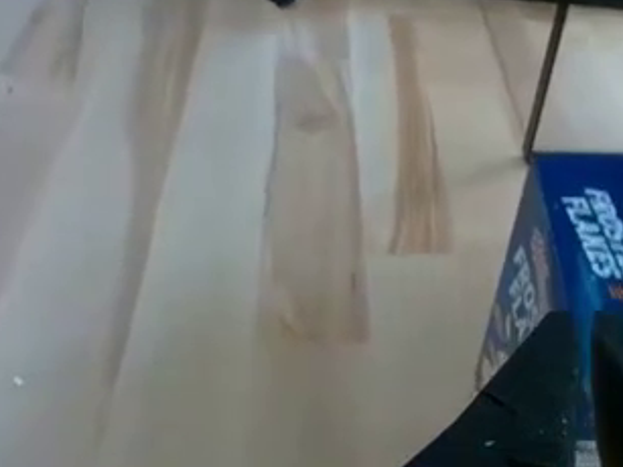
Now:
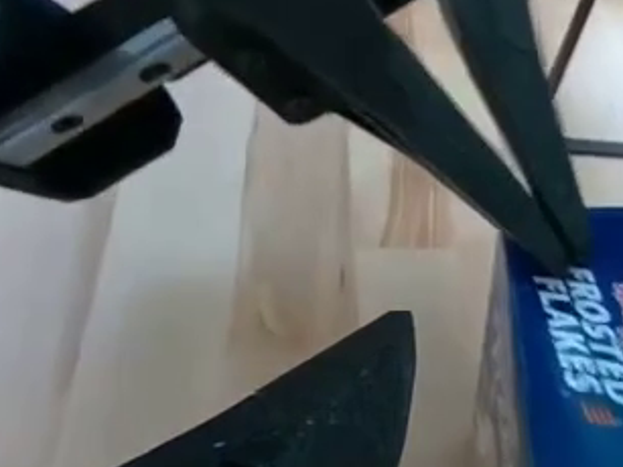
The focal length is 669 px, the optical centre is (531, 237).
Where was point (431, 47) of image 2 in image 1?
[433, 83]
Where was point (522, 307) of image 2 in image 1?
moved
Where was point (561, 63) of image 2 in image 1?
[545, 80]
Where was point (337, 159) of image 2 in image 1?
[349, 183]
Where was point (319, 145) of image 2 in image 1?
[332, 172]
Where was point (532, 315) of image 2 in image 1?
moved
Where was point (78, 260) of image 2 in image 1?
[122, 279]
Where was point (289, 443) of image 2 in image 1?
on the gripper
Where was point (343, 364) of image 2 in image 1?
on the gripper
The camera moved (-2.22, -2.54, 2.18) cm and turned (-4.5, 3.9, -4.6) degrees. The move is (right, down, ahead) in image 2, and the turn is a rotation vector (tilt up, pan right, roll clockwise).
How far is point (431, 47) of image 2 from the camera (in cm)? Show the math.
In image 1: (433, 83)
Lens distortion: small
With the camera's turn undone = (433, 83) rotated by (4.5, -3.9, 4.6) degrees = (399, 15)
Disparity in x = 399 - 431 = -32 px
Pixels from centre = 399 - 531 = -132 px
Depth = (focal length · move right - pixels from centre · move ahead) / disparity = (669 · (-2.22) - (-132) · 2.18) / (-32) = (-1485.18 - (-287.76)) / (-32) = -1197.42 / (-32) = 37.4 cm
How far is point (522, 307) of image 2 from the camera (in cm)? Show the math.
In image 1: it moved, so can't triangulate
Depth ≈ 12.4 cm
